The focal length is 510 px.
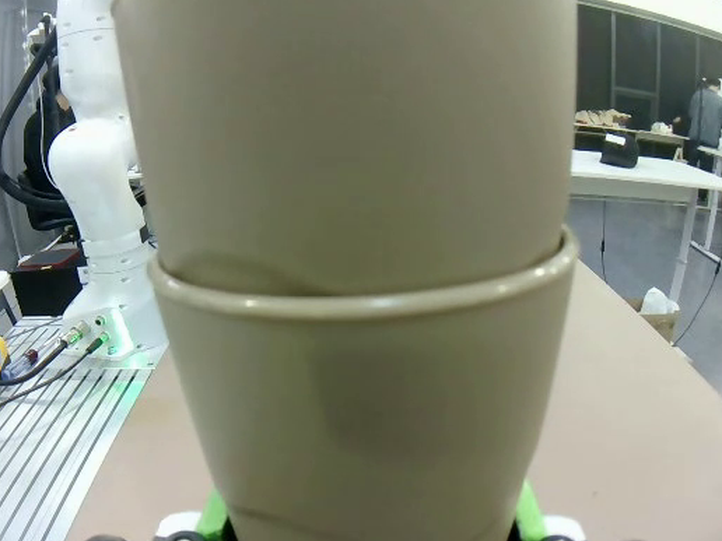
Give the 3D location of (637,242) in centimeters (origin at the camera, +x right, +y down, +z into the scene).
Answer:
(218.3, -25.4, 358.6)

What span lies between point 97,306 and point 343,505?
0.82 m

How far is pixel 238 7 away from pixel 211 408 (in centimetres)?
5.5

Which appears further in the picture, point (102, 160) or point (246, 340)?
point (102, 160)

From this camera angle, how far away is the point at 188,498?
1.113 ft

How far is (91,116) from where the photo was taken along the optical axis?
692 millimetres

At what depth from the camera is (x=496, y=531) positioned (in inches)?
3.47

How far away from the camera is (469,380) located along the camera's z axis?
64mm

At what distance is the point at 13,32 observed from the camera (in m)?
3.29

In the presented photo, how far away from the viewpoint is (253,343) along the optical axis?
61mm

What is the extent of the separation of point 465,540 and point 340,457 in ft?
0.11

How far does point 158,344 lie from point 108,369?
100 millimetres

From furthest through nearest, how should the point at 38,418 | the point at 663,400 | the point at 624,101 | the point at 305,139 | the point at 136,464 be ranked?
the point at 624,101
the point at 38,418
the point at 663,400
the point at 136,464
the point at 305,139

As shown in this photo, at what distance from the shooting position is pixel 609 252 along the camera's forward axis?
337.9 centimetres

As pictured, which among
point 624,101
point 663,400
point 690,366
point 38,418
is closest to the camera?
point 663,400

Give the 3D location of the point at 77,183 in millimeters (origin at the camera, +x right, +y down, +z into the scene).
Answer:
(-412, -134, 654)

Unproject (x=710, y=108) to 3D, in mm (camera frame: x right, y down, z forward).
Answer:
(3577, -1729, 4132)

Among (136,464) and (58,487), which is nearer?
(136,464)

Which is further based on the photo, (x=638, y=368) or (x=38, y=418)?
(x=38, y=418)

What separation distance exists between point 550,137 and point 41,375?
35.63 inches

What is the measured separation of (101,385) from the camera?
2.348ft

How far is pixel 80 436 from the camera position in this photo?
0.60 m

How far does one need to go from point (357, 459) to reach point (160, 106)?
0.178 feet
